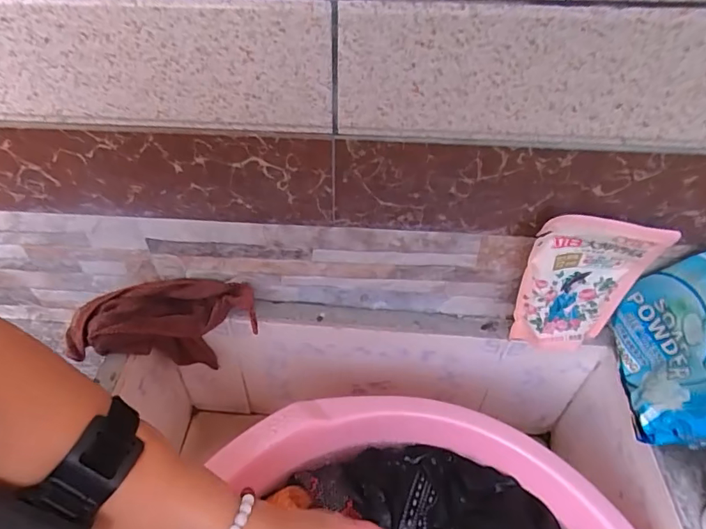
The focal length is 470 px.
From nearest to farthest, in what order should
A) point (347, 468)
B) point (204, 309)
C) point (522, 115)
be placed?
point (522, 115) → point (347, 468) → point (204, 309)

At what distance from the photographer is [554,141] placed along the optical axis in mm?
378

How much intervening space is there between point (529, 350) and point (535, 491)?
141mm

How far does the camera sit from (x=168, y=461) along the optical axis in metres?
0.30

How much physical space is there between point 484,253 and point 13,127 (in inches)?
17.29

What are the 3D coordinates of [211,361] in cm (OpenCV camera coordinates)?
(-16.8, 11.5, 55.7)

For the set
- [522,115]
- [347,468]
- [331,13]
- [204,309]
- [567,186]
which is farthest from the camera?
[204,309]

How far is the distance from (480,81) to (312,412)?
31.6cm

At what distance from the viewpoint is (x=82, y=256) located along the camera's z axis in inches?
19.96

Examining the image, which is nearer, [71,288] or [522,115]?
[522,115]

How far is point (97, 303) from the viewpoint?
490 mm

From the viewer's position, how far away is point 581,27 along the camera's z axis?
12.54 inches

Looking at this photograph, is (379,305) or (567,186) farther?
(379,305)

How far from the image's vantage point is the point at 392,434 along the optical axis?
0.47 meters

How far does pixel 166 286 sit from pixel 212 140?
7.44 inches

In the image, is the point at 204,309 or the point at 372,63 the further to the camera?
the point at 204,309

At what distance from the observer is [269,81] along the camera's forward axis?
35.4cm

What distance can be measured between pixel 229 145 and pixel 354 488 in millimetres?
329

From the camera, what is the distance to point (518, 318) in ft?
1.59

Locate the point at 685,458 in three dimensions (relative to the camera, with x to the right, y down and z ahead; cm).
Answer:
(29.3, 17.1, 42.6)

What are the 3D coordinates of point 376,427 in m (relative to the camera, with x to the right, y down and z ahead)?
(0.022, 0.158, 0.458)

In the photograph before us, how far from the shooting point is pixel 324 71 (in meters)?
0.34

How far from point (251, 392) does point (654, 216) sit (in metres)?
0.49
